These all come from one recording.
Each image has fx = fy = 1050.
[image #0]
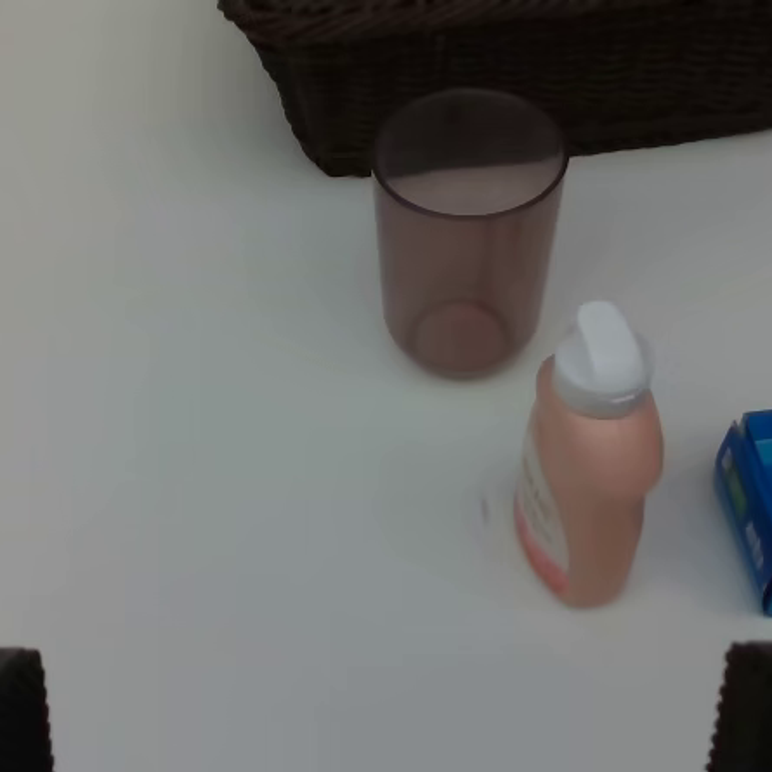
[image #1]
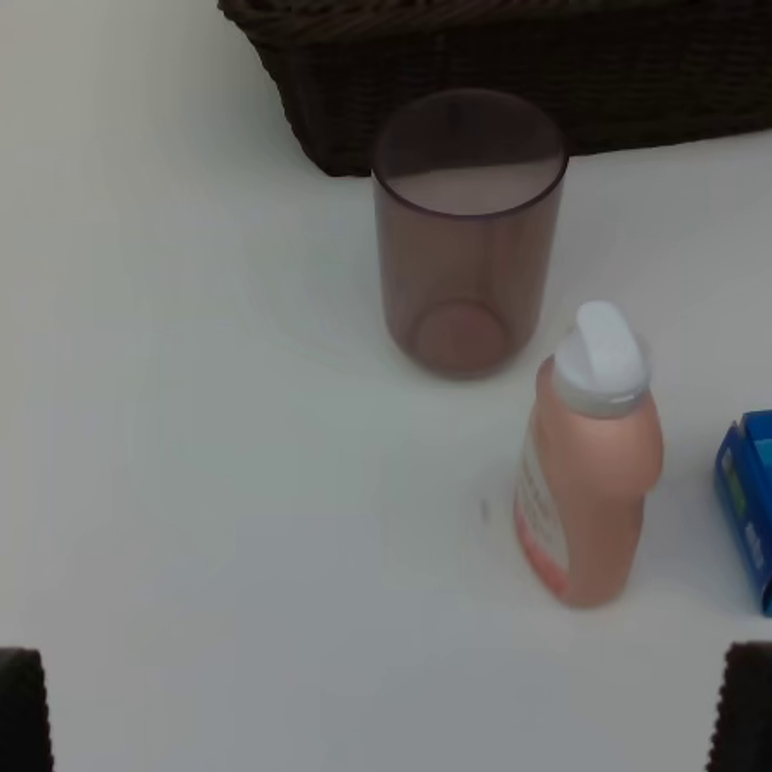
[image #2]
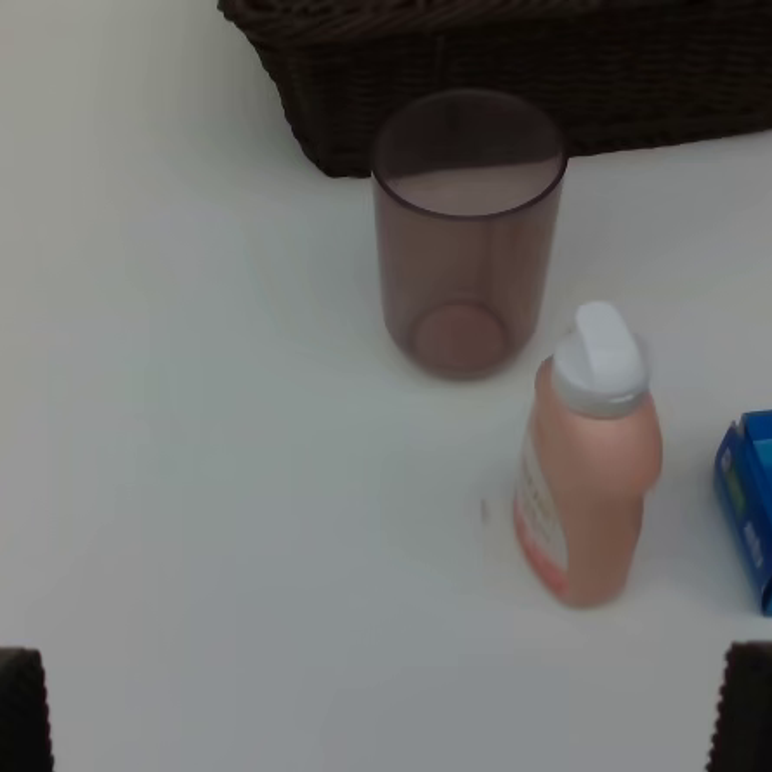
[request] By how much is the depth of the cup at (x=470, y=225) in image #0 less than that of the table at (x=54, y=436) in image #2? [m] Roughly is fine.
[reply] 0.08
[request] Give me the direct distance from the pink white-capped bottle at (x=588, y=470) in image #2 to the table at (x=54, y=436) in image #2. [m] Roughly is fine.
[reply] 0.23
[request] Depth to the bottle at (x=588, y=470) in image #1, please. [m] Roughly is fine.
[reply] 0.32
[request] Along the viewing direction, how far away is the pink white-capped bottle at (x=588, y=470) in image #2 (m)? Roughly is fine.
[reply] 0.32
